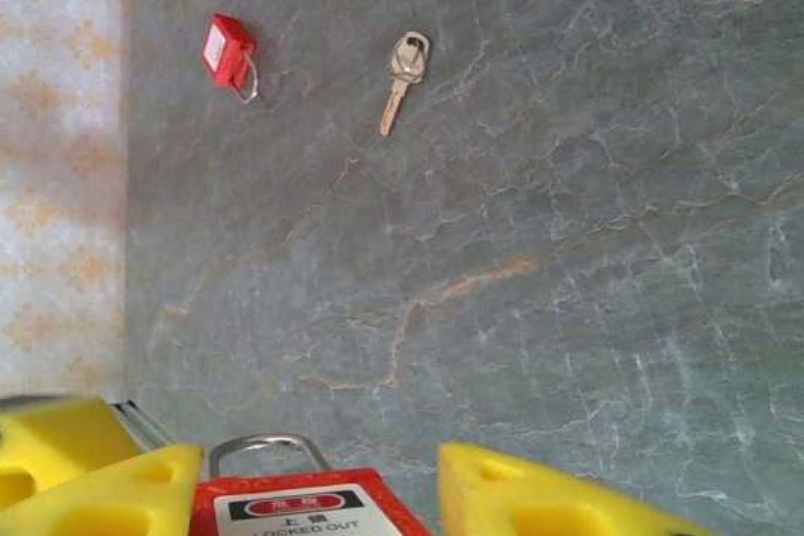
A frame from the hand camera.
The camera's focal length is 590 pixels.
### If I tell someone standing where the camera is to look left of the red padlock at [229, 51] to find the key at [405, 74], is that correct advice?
No

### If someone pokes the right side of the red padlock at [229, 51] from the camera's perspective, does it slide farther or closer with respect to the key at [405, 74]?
Farther

